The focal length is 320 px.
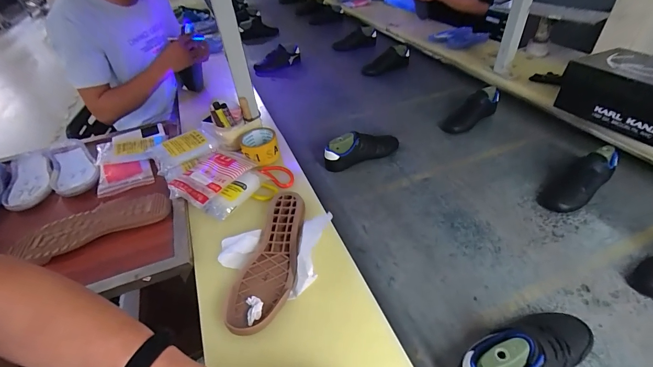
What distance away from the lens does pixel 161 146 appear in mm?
774

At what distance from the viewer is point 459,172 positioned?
81.2 cm

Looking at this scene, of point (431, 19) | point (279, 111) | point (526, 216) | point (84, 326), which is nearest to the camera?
point (84, 326)

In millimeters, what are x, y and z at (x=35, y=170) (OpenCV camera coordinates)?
(-714, -31, 785)

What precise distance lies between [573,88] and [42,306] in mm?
1122

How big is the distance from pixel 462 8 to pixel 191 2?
6.070 ft

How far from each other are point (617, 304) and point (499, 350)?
0.275m

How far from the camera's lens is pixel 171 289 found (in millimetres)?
625

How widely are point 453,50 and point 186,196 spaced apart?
3.818 ft

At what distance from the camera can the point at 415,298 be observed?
0.576 m

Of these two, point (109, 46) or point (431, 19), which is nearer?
point (109, 46)

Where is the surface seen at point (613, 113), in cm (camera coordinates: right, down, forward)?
(69.8, -17.1, 77.7)

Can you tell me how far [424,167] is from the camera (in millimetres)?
835

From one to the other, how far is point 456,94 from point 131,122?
1077mm

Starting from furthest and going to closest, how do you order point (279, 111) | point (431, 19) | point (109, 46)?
point (431, 19) → point (279, 111) → point (109, 46)

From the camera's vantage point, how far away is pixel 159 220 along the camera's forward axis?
667 mm

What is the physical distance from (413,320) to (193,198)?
487 millimetres

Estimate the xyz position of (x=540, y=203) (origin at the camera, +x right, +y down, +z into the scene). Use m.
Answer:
(0.475, 0.044, 0.710)

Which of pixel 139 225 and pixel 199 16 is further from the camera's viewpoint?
pixel 199 16

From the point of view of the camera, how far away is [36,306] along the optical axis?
0.292 m

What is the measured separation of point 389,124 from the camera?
101.3 cm

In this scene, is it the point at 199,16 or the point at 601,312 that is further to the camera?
the point at 199,16

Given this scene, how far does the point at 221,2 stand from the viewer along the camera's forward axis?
2.088ft
